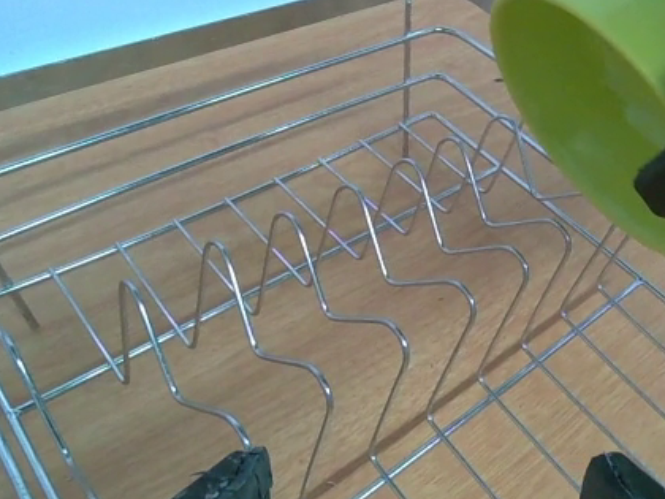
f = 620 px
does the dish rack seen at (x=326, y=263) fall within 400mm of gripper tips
Yes.

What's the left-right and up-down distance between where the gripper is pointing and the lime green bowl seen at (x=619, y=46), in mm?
The move is 50mm to the right and 53mm up.

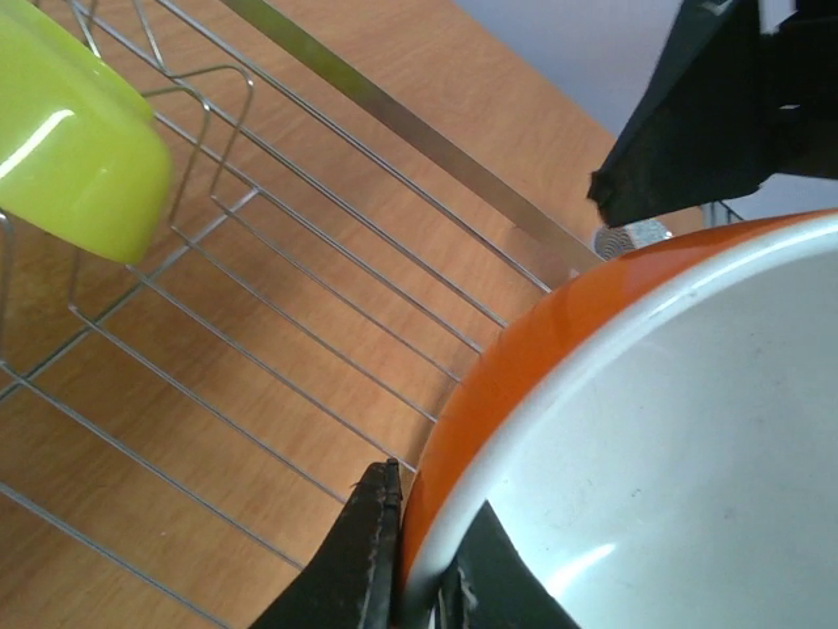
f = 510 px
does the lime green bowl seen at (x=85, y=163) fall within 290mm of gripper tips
Yes.

